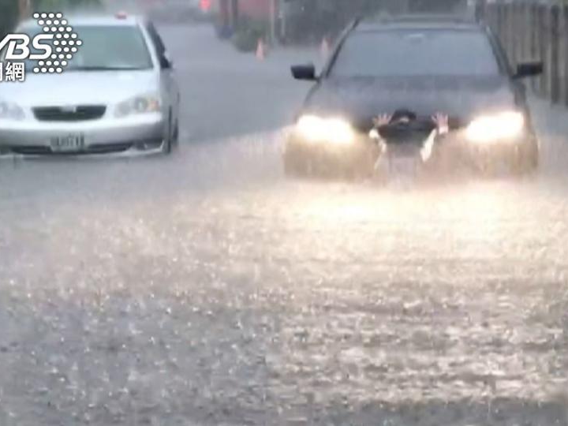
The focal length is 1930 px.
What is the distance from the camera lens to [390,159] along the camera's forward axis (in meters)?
15.8

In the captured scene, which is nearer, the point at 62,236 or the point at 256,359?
the point at 256,359

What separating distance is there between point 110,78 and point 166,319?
9.69 meters

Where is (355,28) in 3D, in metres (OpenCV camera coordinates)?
(0.67, -1.72, 17.98)

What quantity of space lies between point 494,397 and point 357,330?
1729mm

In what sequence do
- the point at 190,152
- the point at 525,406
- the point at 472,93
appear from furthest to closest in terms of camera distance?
the point at 190,152 → the point at 472,93 → the point at 525,406

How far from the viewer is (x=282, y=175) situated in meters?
17.7

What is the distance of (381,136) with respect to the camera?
15.7 metres

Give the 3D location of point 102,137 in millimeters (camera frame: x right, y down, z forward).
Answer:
(-1798, -745, 19090)

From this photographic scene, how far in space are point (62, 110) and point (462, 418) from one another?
11.8 metres

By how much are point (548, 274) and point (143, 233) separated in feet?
11.1

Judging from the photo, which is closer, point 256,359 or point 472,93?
point 256,359

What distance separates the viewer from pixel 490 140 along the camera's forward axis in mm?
15790

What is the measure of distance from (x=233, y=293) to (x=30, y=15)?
1709 cm

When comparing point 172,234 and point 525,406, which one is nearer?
point 525,406

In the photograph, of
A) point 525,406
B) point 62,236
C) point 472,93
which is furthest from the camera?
point 472,93

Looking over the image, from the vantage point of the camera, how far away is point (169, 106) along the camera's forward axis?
20.0 meters

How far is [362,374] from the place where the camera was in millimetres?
8668

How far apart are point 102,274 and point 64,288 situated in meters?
0.52

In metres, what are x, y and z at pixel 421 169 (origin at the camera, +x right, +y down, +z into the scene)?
(1.13, -0.36, 15.78)

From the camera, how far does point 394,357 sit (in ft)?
29.7

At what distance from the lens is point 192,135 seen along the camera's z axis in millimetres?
23925

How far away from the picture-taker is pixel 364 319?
10.1m
